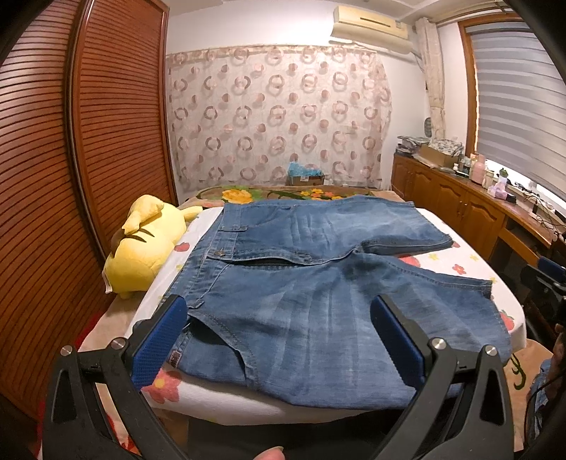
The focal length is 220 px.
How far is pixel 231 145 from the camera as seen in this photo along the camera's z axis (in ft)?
6.457

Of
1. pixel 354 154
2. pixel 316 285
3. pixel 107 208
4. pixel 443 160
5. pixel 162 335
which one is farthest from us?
pixel 354 154

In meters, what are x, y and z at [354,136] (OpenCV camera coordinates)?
(0.774, -1.008, 1.911)

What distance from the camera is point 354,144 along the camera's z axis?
1.948 m

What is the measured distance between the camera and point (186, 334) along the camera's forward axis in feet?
0.718

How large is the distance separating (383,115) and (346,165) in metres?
0.698

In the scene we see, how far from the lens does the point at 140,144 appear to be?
83.4 centimetres

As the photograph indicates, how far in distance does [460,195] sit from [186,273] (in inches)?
67.58

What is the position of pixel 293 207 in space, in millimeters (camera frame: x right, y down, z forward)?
(40, -75, 526)

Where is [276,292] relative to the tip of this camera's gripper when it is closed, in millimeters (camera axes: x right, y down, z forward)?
(-1, 33, 140)

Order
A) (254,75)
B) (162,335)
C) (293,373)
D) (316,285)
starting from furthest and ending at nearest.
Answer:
(254,75)
(316,285)
(293,373)
(162,335)

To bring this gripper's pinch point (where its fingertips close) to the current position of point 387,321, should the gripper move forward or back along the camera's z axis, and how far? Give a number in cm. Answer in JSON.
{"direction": "back", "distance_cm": 4.5}

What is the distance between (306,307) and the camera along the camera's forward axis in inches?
10.10

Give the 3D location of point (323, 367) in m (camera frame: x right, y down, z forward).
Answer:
(0.046, 0.128, 0.185)

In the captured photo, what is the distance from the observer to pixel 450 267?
32.1cm

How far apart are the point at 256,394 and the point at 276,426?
51 mm

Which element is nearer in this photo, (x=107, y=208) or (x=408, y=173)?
(x=107, y=208)

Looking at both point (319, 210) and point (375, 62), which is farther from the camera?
point (375, 62)

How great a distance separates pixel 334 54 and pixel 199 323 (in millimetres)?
2343

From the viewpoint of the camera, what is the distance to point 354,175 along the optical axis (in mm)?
2098

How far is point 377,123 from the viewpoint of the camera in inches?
71.86

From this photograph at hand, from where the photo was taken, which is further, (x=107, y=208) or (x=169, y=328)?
(x=107, y=208)

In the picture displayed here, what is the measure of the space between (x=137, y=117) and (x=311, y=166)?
1660mm

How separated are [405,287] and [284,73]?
82.87 inches

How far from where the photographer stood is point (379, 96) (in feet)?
5.543

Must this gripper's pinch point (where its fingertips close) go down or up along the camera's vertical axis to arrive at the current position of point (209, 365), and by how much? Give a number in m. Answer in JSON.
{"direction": "down", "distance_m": 0.093}

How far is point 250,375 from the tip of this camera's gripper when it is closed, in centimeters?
10.5
